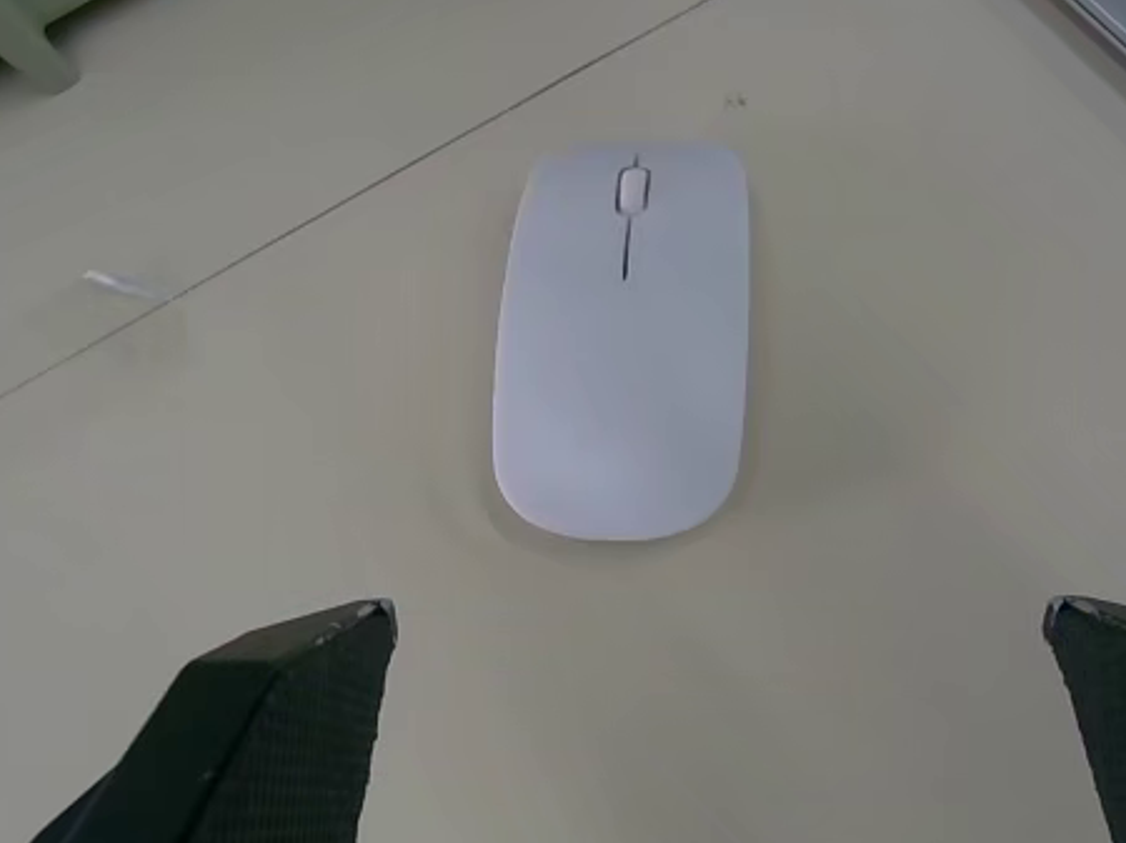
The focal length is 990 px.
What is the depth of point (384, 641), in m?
0.10
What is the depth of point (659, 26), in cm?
30.9
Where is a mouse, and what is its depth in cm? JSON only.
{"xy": [624, 336], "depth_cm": 25.9}
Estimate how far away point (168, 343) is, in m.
0.29
